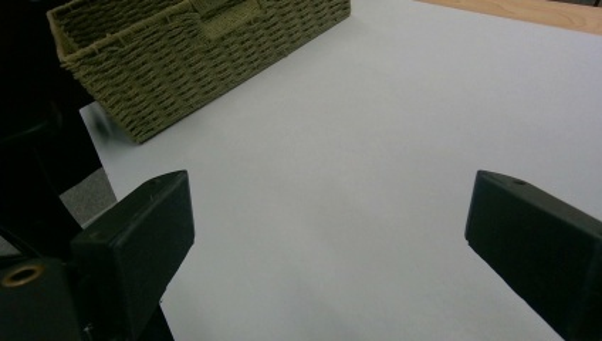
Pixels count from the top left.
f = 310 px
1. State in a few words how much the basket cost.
Can't tell from the photo
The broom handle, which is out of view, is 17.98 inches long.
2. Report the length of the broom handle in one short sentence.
The broom handle is 17.98 inches long.
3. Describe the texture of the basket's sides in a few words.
Woven, rope-like strands
4. Between the surface at x=554, y=299 and the surface at x=188, y=81, which is further from where the shot was taken?
The surface at x=188, y=81.
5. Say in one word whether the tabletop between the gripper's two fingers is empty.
Yes
